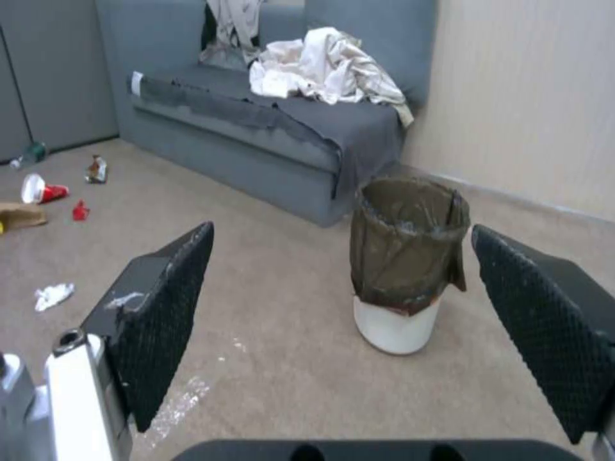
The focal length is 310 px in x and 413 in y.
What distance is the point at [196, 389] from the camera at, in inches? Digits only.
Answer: 24.3
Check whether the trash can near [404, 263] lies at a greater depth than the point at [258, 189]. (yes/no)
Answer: No.
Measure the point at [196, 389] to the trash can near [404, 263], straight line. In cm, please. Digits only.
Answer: 44.8
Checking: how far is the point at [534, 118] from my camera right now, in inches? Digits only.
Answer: 52.8
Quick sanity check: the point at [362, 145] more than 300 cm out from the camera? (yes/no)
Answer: No.
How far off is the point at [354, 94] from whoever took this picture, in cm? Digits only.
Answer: 133.9
